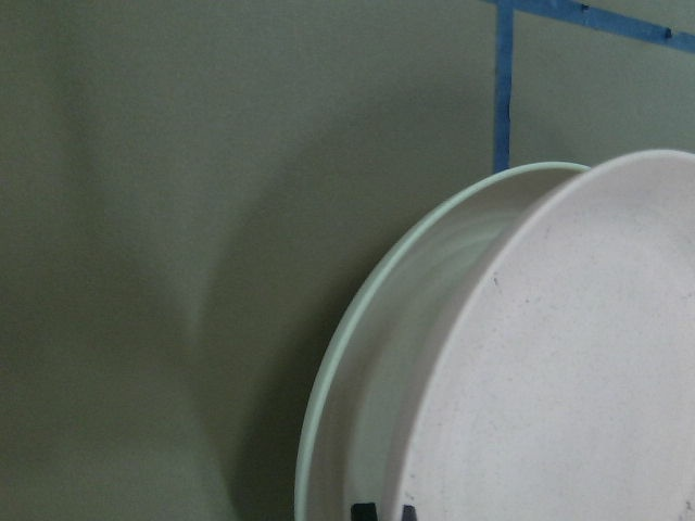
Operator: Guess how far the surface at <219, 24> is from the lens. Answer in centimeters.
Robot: Around 15.5cm.
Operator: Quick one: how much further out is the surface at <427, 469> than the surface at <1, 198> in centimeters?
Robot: Around 2.7cm.
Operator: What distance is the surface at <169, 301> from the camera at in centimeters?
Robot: Around 15.7cm.
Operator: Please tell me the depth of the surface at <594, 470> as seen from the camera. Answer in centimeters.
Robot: Around 19.7cm.
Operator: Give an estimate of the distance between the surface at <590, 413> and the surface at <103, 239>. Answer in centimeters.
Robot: Around 18.2cm.
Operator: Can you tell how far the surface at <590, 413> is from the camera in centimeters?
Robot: Around 19.3cm.
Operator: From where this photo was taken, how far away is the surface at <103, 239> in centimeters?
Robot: Around 14.6cm.
